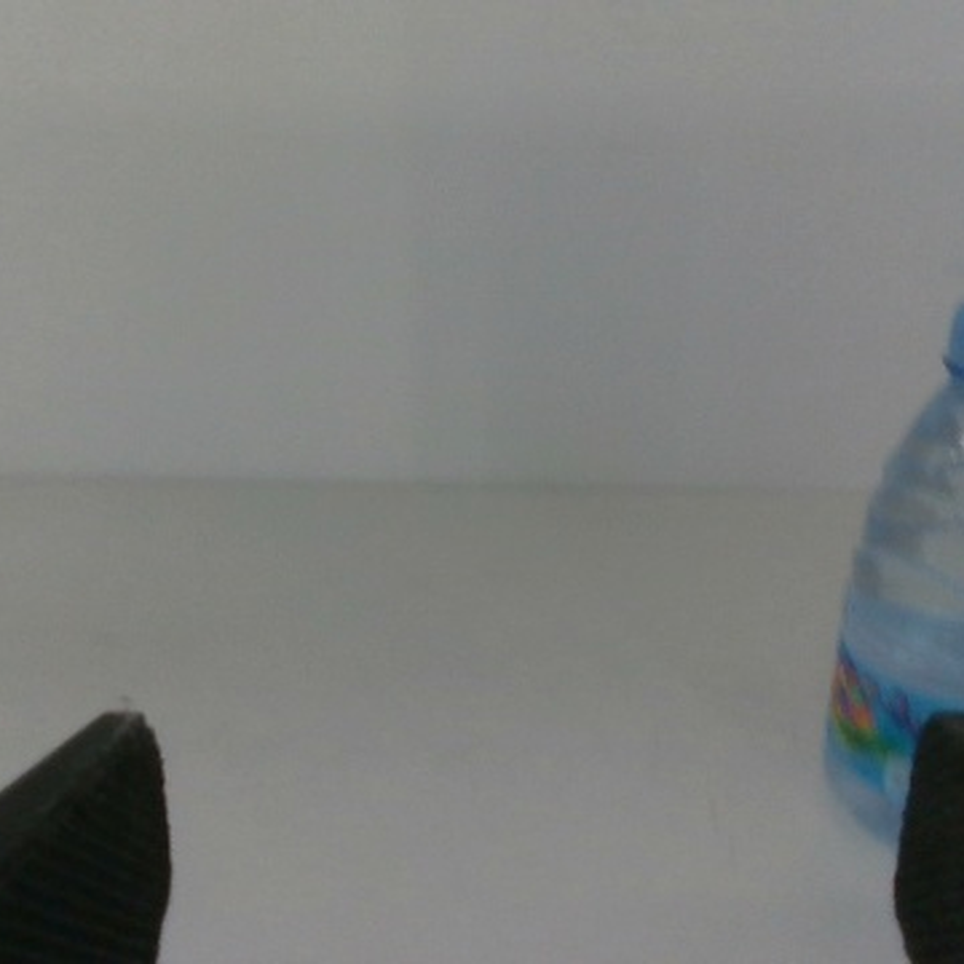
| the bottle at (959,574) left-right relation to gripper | right |
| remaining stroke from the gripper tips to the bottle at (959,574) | 0.205 m |
